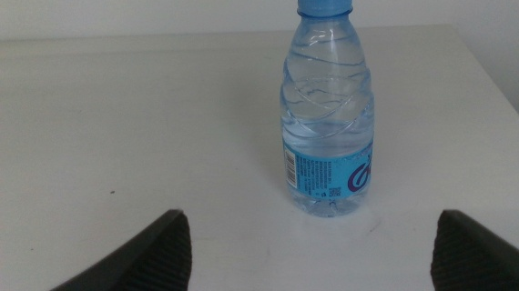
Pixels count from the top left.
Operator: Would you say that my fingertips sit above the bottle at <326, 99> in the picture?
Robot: No.
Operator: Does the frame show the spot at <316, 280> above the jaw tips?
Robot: No.
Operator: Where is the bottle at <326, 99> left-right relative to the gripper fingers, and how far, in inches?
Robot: Roughly 0.6 in to the right for the bottle at <326, 99>.
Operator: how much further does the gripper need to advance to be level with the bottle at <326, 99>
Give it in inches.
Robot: The bottle at <326, 99>: 5.6 in.
